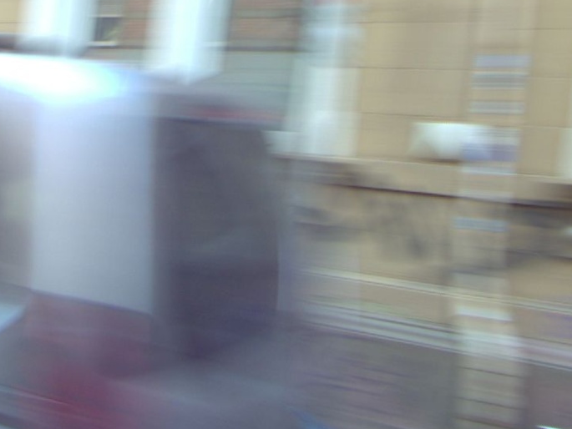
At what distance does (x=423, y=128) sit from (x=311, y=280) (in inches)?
101

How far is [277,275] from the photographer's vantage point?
229 cm

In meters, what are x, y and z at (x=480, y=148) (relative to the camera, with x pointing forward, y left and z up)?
(4.97, -1.07, 0.36)

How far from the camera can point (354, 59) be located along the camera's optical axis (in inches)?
202

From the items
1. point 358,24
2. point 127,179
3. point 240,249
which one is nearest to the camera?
point 127,179

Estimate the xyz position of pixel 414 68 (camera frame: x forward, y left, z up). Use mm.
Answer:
(5030, -723, 814)

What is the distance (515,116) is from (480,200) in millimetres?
503

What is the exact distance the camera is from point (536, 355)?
4.81m

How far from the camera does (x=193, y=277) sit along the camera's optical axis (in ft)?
5.88

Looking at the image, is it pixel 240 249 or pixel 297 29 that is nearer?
pixel 240 249

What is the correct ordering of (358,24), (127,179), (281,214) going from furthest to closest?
(358,24), (281,214), (127,179)

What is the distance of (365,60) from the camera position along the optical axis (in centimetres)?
510

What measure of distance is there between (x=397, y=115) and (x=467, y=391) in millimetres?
1543

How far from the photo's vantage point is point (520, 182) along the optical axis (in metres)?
4.94

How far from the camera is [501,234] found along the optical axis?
4.98m

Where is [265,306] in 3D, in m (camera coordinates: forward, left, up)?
(2.14, 0.06, -0.23)

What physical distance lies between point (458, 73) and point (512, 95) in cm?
31

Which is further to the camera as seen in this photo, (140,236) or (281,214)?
(281,214)

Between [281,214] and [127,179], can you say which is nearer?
[127,179]

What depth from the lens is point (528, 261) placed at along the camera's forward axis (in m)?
4.92

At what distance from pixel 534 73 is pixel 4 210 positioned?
3960 mm

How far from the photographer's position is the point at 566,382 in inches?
184

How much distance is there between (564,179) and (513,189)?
26 centimetres
